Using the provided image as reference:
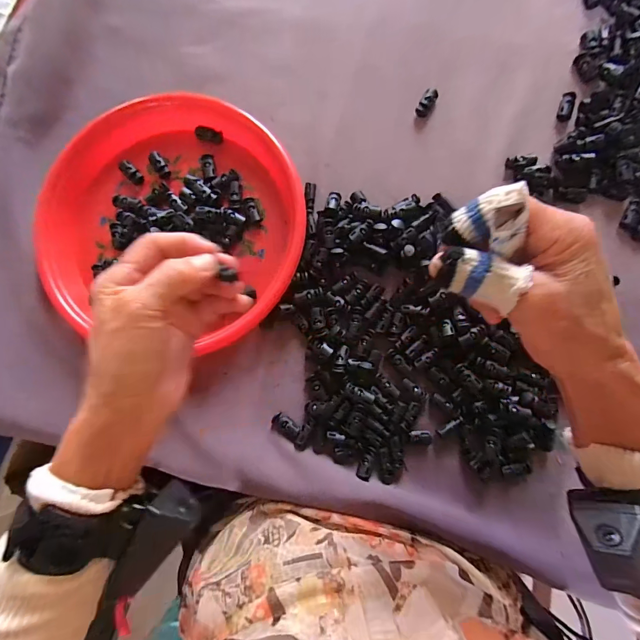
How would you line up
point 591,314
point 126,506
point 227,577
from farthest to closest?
point 227,577 → point 126,506 → point 591,314

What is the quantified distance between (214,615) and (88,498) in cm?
15.9

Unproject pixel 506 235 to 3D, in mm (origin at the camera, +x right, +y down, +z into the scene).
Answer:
(93, -42, 181)

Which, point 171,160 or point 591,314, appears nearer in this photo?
point 591,314

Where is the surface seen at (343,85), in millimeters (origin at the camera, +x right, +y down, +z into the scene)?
(26, -256, 397)

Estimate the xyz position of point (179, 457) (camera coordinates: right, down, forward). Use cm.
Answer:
(-13.2, 12.9, 34.3)

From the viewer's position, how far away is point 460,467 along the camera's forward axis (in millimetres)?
338

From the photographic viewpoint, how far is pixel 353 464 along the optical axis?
0.334m

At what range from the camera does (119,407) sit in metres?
0.207

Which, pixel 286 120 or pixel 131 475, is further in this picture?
pixel 286 120

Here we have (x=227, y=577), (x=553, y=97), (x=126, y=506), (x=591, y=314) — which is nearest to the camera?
(x=591, y=314)

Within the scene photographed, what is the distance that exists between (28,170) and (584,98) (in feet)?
1.883

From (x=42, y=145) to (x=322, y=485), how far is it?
450 millimetres

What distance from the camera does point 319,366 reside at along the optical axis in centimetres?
34.2

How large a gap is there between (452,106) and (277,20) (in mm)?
225

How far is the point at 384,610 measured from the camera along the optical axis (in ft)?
0.814

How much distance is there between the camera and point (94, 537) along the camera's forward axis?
21.8cm

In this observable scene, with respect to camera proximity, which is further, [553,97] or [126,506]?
[553,97]

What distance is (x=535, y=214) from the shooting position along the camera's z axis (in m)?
0.187

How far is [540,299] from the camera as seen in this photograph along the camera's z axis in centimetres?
17.7

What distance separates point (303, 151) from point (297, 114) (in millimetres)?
45

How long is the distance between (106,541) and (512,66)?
1.801ft

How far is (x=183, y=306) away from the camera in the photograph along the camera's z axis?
247 millimetres
